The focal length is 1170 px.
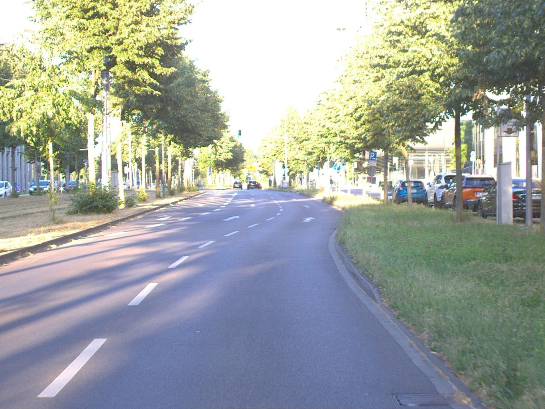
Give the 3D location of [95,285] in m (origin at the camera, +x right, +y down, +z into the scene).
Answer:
(-2.54, 1.15, 16.75)

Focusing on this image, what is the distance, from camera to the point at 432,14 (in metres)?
31.0

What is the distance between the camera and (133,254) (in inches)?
917

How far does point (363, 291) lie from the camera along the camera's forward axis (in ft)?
53.7

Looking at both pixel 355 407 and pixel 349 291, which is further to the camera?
pixel 349 291

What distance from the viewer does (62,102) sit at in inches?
1297

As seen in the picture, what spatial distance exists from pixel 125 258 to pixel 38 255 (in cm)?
207

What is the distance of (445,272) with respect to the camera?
1652 cm

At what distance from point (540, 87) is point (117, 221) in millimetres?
15756

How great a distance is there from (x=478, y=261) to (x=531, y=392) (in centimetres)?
1087

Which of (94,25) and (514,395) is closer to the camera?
(514,395)

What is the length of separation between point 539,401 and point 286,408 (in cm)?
170

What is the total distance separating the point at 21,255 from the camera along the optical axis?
21.7 m

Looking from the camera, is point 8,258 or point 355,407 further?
point 8,258

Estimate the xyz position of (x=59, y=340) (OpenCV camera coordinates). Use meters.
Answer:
(-2.05, 1.29, 11.20)

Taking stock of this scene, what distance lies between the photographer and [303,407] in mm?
8136

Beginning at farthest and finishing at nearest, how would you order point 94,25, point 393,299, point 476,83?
point 94,25
point 476,83
point 393,299

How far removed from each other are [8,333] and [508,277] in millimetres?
7111

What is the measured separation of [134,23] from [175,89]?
35.9 ft

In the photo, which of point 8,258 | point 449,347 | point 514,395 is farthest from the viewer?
point 8,258

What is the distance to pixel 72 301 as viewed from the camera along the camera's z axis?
14.7m

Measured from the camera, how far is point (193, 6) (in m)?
41.6

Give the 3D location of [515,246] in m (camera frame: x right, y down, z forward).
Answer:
(4.52, 0.78, 21.68)
